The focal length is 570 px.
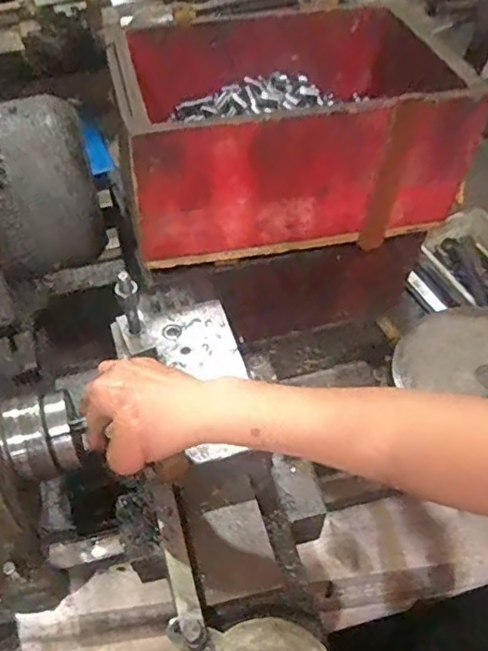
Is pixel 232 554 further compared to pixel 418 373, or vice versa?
pixel 418 373

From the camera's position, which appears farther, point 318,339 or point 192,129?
point 318,339

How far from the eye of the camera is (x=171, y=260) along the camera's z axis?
64.0 centimetres

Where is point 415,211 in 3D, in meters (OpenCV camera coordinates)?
(0.187, -0.120, 0.684)

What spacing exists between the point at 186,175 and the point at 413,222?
0.272 metres

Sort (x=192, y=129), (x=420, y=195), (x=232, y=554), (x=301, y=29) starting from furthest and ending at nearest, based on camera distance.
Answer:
1. (x=301, y=29)
2. (x=420, y=195)
3. (x=192, y=129)
4. (x=232, y=554)

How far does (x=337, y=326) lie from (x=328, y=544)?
32.5cm

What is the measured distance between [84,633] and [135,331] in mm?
312

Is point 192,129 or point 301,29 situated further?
point 301,29

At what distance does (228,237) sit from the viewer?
0.646 meters

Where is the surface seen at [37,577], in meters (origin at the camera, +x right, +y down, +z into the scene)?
(-0.186, 0.225, 0.472)

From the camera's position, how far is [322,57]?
0.790 meters

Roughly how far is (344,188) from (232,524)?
0.370m

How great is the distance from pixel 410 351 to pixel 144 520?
1.073 ft

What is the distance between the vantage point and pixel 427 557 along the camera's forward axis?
0.599 meters

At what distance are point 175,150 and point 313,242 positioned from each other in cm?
19.7

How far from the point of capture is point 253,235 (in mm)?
653

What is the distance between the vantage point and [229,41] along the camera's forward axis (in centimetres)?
77.3

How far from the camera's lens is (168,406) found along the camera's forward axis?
1.293 ft

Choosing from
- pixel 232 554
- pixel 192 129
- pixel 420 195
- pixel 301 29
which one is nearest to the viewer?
pixel 232 554

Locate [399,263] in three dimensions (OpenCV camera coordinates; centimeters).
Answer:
(20.5, -7.7, 80.9)

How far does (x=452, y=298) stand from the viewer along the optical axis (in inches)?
33.65

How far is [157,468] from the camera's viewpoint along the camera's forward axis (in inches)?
17.89
